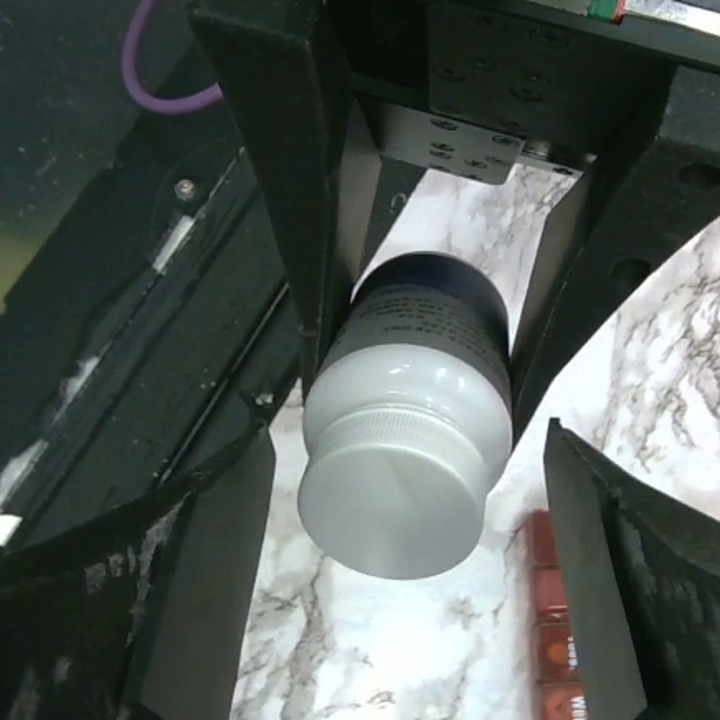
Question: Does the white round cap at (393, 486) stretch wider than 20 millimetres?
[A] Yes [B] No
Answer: A

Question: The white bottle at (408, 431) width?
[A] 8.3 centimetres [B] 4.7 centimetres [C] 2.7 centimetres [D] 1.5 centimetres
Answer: B

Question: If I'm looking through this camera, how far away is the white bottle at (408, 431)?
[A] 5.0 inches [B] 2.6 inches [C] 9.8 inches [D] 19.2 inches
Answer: A

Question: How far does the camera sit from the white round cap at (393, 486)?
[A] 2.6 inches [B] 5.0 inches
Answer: B

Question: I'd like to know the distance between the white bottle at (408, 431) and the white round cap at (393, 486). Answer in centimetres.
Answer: 1.1 centimetres

